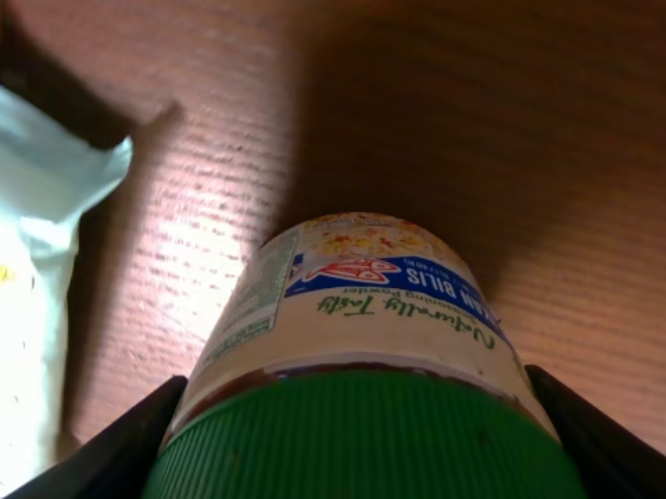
- From where the camera stands, is point x=197, y=399 or point x=508, y=248 closer?
- Point x=197, y=399.
- Camera distance of point x=188, y=459? I need it in inches.
- 2.3 inches.
- What's the distance to point x=122, y=391 from the camera position? I need it in inches.
- 5.4 inches.
- Estimate the distance that separates point x=508, y=248 and point x=422, y=257. I need it in inches.
- 1.3 inches.
- How far back from the lens is point x=179, y=158? I need it in inches.
- 4.2 inches.
